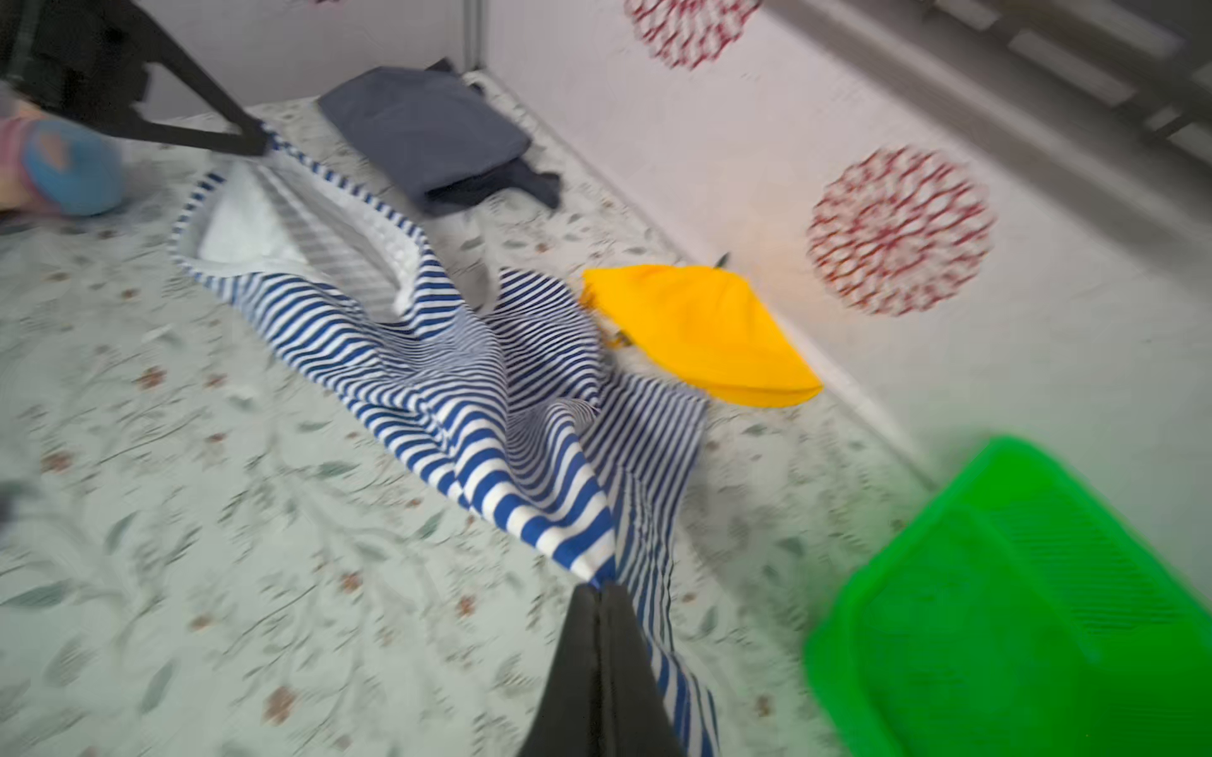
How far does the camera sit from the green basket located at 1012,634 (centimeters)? 42.9 centimeters
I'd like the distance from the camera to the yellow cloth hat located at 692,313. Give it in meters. 0.543 meters
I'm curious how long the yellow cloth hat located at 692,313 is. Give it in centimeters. 28.7 centimeters
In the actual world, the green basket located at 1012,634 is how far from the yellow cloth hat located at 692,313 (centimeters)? 45.3 centimeters
